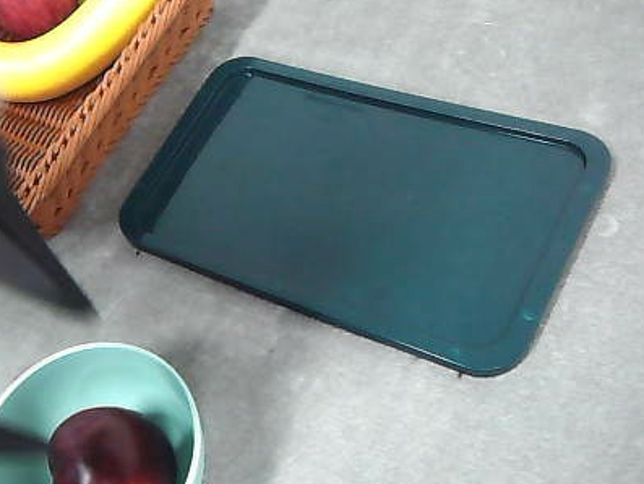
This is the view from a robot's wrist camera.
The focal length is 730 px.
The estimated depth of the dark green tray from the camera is forty-four centimetres.
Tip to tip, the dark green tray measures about twenty-seven centimetres.
